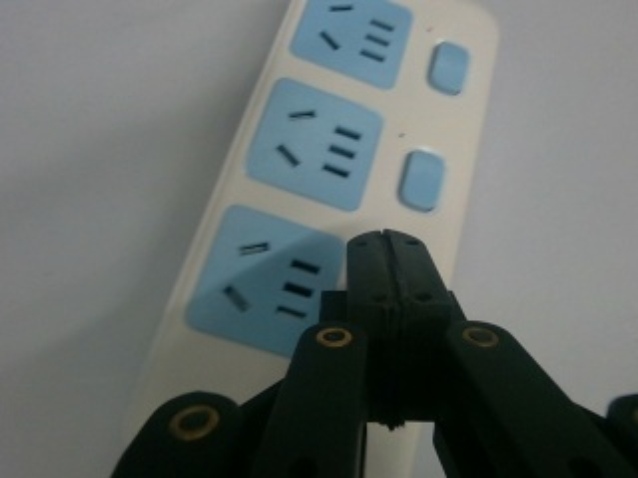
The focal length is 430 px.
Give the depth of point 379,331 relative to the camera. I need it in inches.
3.0
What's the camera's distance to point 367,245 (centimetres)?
9.6
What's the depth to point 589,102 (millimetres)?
181
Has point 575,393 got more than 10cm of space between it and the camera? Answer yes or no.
yes
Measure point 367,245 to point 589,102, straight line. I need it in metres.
0.150
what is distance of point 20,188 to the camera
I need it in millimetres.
141
